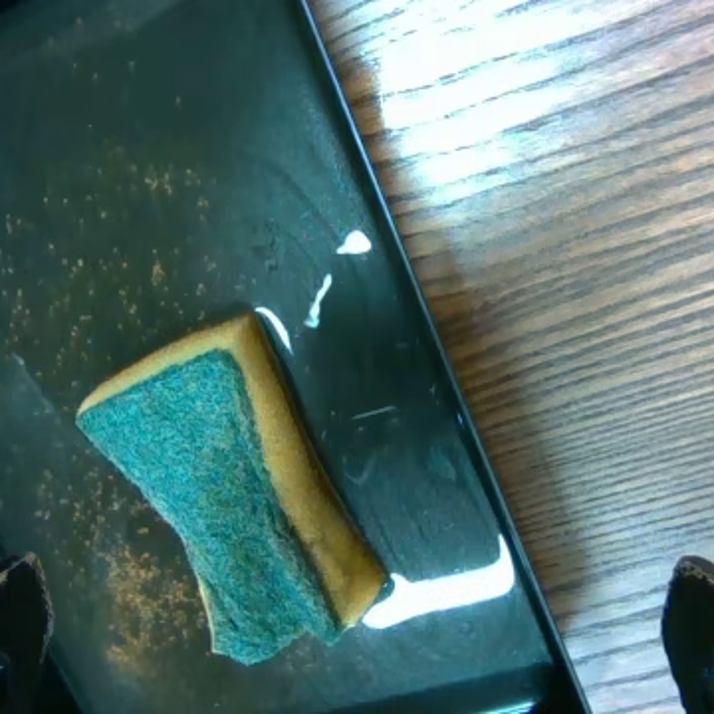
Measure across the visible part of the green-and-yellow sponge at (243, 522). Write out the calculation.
Physical size ≈ 9.1 cm
Opposite edges: (164, 348), (296, 638)
Size in pixels = √((296 − 164)² + (638 − 348)²) = 319 px
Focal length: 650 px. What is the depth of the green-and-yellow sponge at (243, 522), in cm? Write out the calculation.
Distance from the camera = focal length × physical size / size in pixels = 650 × 9.1 / 319 = 18.5 cm
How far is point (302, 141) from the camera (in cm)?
17.8
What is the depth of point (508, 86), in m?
0.167
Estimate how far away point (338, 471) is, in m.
0.200
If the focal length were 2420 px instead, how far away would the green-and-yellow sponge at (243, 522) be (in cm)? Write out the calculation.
Distance from the camera = focal length × physical size / size in pixels = 2420 × 9.1 / 319 = 69.0 cm
